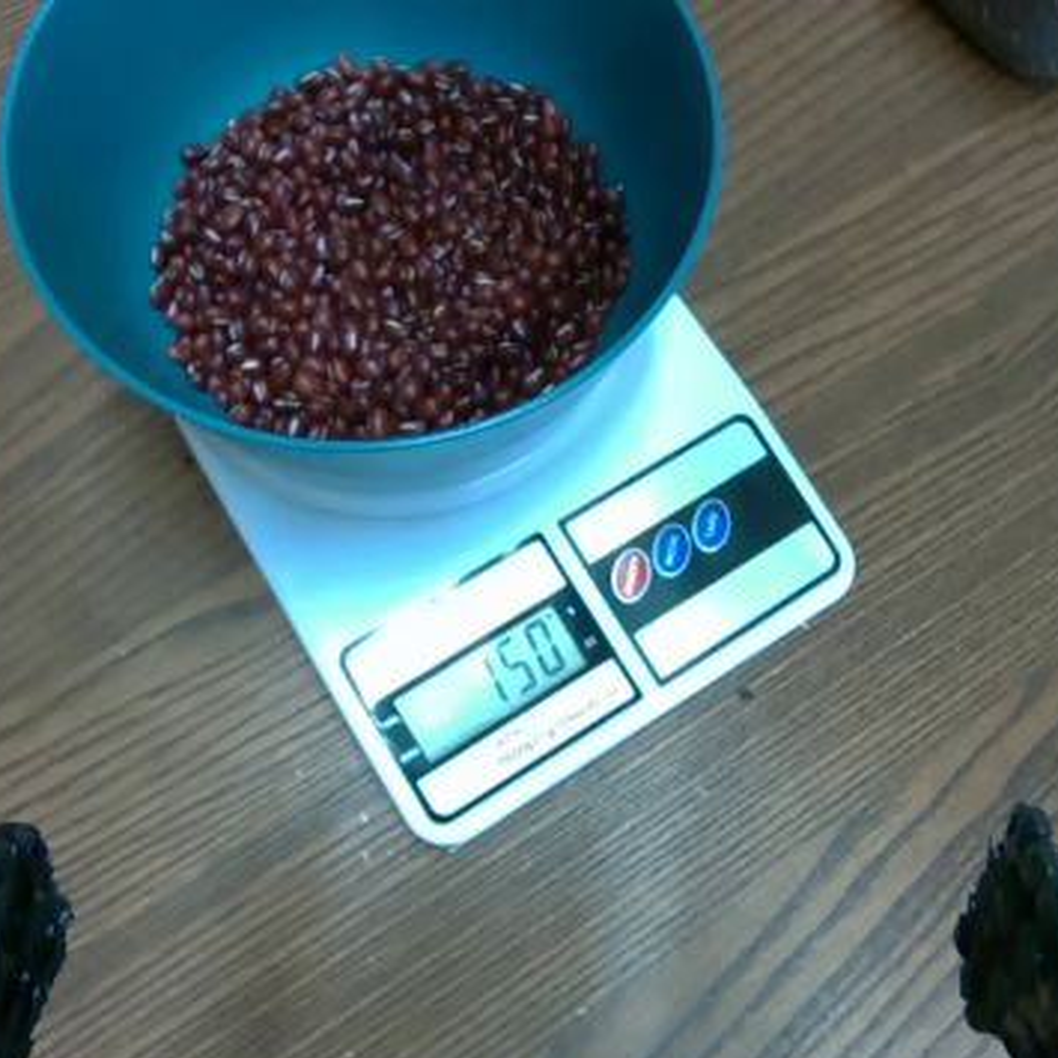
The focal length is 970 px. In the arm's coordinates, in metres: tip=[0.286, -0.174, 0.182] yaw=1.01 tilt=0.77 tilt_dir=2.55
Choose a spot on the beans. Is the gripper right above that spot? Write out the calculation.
Beans: pixel (385, 242)
Where the gripper would land: (506, 863)
Offset right in the picture ≈ -0.038 m
Offset up in the picture ≈ 0.164 m
Picture right, in the arm's axes = (cos(yaw), sin(yaw)) = (cos(1.01), sin(1.01)) = (0.532, 0.847)
Picture up, in the arm's axes = (-sin(yaw), cos(yaw)) = (-0.847, 0.532)
Move = offset right × picture right + offset up × picture up = -0.038 × (0.532, 0.847) + 0.164 × (-0.847, 0.532) = (-0.159, 0.055) m
Goal = tip + move = (0.286, -0.174) + (-0.159, 0.055) = (0.127, -0.119) m
Distance to move = √((-0.159)² + 0.055²) = 0.168 m
Lined up (within 0.02 m)? 0.168 ≥ 0.02, so no
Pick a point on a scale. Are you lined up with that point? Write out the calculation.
Scale: pixel (740, 448)
Where the gripper would land: (506, 863)
Offset right in the picture ≈ 0.067 m
Offset up in the picture ≈ 0.120 m
Picture right, in the arm's axes = (cos(yaw), sin(yaw)) = (cos(1.01), sin(1.01)) = (0.532, 0.847)
Picture up, in the arm's axes = (-sin(yaw), cos(yaw)) = (-0.847, 0.532)
Move = offset right × picture right + offset up × picture up = 0.067 × (0.532, 0.847) + 0.120 × (-0.847, 0.532) = (-0.066, 0.121) m
Goal = tip + move = (0.286, -0.174) + (-0.066, 0.121) = (0.220, -0.053) m
Distance to move = √((-0.066)² + 0.121²) = 0.138 m
Lined up (within 0.02 m)? 0.138 ≥ 0.02, so no
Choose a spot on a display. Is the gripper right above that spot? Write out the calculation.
Display: pixel (526, 663)
Where the gripper would land: (506, 863)
Offset right in the picture ≈ 0.004 m
Offset up in the picture ≈ 0.054 m
Picture right, in the arm's axes = (cos(yaw), sin(yaw)) = (cos(1.01), sin(1.01)) = (0.532, 0.847)
Picture up, in the arm's axes = (-sin(yaw), cos(yaw)) = (-0.847, 0.532)
Move = offset right × picture right + offset up × picture up = 0.004 × (0.532, 0.847) + 0.054 × (-0.847, 0.532) = (-0.044, 0.032) m
Goal = tip + move = (0.286, -0.174) + (-0.044, 0.032) = (0.242, -0.142) m
Distance to move = √((-0.044)² + 0.032²) = 0.054 m
Lined up (within 0.02 m)? 0.054 ≥ 0.02, so no
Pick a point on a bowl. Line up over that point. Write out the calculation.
Bowl: pixel (55, 180)
Where the gripper would land: (506, 863)
Offset right in the picture ≈ -0.114 m
Offset up in the picture ≈ 0.155 m
Picture right, in the arm's axes = (cos(yaw), sin(yaw)) = (cos(1.01), sin(1.01)) = (0.532, 0.847)
Picture up, in the arm's axes = (-sin(yaw), cos(yaw)) = (-0.847, 0.532)
Move = offset right × picture right + offset up × picture up = -0.114 × (0.532, 0.847) + 0.155 × (-0.847, 0.532) = (-0.192, -0.014) m
Goal = tip + move = (0.286, -0.174) + (-0.192, -0.014) = (0.094, -0.188) m
Distance to move = √((-0.192)² + (-0.014)²) = 0.193 m
Lined up before moving (within 0.02 m)? 0.193 ≥ 0.02, so no
